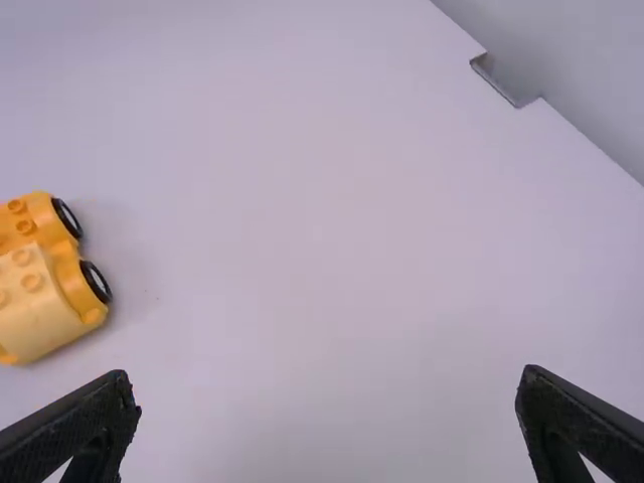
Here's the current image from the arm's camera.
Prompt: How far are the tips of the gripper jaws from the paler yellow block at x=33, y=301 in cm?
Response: 17.3

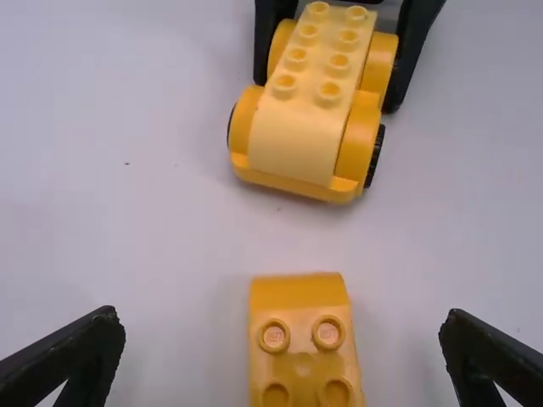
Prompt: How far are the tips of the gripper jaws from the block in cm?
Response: 1.2

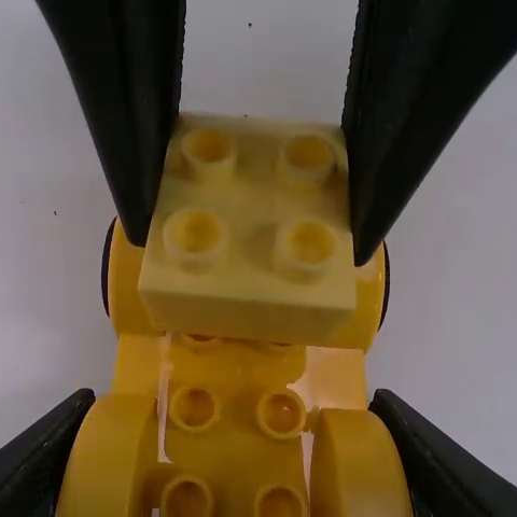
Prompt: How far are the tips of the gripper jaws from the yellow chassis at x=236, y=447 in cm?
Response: 1.5

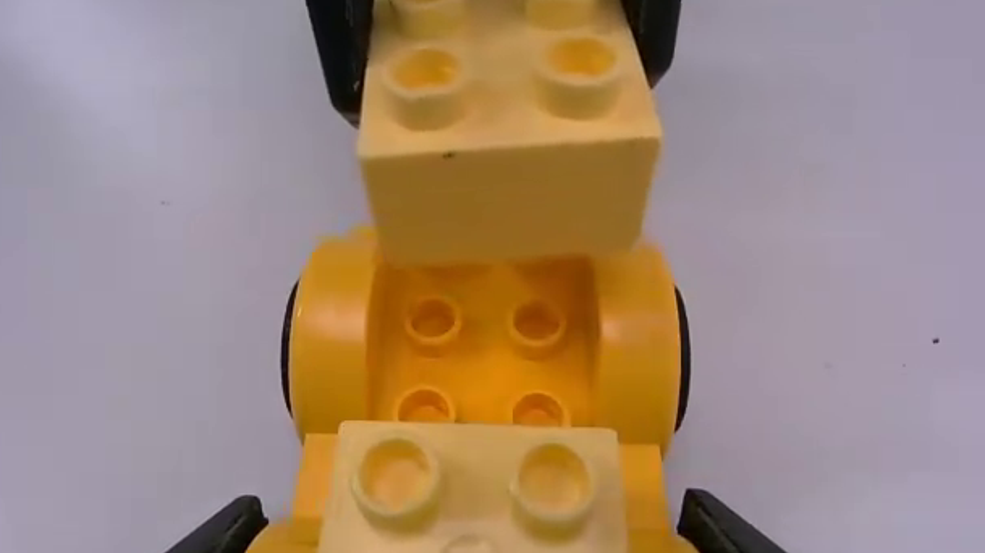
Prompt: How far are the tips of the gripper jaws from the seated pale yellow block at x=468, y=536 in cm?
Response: 3.1

